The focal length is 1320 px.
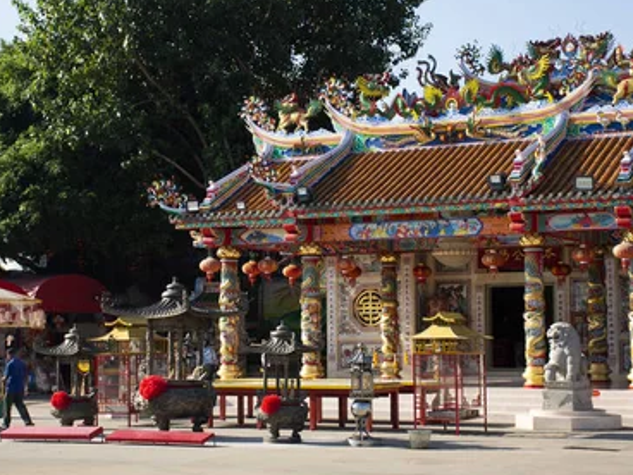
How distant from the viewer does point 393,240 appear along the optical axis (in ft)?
101

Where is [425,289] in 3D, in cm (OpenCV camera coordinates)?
(271, 130, 3267)

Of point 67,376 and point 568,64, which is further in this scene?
point 67,376

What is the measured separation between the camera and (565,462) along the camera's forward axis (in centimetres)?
1836

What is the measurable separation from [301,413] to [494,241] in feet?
34.2

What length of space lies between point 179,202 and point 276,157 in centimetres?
284

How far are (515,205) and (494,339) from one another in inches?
290

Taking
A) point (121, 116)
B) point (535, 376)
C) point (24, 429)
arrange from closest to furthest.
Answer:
point (24, 429) < point (535, 376) < point (121, 116)

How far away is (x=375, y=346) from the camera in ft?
107

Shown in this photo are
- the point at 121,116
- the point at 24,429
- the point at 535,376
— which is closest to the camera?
the point at 24,429

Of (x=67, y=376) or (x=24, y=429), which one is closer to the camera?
(x=24, y=429)

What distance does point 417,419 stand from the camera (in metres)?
24.7

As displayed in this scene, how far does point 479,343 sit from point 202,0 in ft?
57.6

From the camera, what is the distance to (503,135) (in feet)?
99.8

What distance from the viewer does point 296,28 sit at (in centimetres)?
4046

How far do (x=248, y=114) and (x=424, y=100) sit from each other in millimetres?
4849

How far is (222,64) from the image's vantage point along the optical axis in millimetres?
39052

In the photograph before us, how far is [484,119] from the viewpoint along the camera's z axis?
1208 inches

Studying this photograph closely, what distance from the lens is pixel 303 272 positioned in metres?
31.0

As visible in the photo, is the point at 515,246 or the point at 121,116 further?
the point at 121,116

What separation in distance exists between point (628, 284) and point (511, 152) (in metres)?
3.93

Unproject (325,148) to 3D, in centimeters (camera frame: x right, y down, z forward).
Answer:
(24, -223, 3300)

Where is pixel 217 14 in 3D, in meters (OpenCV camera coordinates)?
(-2.89, -6.50, 38.21)
